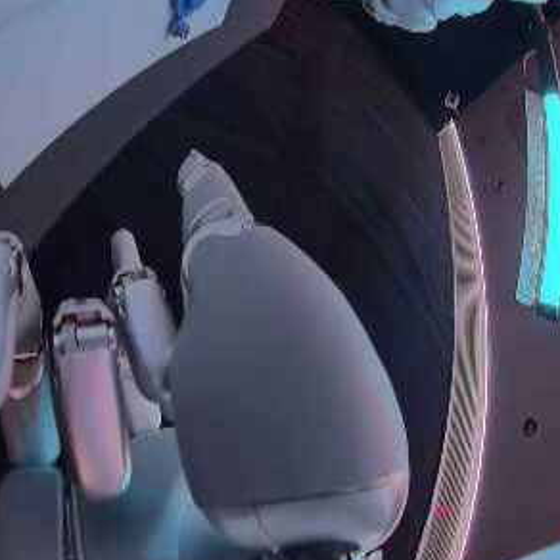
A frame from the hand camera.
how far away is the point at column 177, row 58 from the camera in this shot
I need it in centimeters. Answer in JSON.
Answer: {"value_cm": 30.1}
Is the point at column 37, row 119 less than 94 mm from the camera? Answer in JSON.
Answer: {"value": false}
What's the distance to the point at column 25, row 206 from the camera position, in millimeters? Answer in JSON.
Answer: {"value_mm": 162}
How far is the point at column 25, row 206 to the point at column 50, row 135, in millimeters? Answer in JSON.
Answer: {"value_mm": 68}
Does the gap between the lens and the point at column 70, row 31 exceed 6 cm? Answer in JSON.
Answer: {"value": true}
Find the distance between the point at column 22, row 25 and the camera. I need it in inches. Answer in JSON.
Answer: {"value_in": 2.7}
